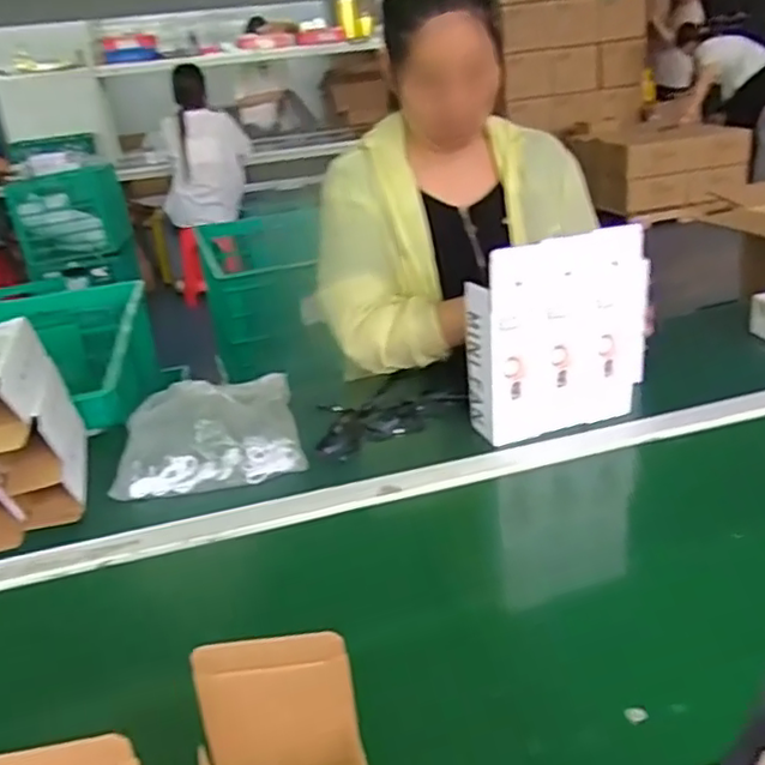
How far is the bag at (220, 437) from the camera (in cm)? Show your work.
Endpoints: (109, 488), (307, 461)
True size ≈ 27.0 cm
Size in the image = √((307 − 109)² + (488 − 461)²) = 200 px
Focal length ≈ 740 px
Distance from the camera = focal length × true size / size in the image = 740 × 27.0 / 200 = 99.9 cm
